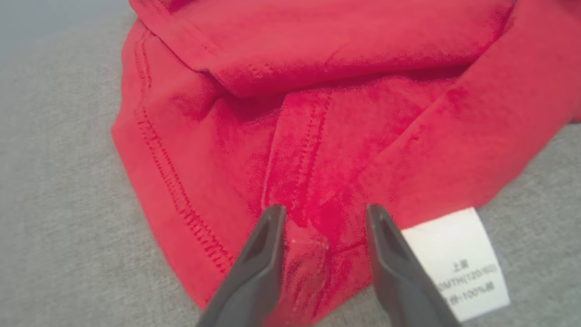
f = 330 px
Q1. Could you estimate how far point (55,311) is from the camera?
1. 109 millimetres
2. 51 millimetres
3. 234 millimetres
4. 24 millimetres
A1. 1.

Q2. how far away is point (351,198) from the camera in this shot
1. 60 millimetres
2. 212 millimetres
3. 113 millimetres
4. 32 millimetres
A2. 3.

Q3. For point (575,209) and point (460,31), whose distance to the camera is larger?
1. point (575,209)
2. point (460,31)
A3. 2.

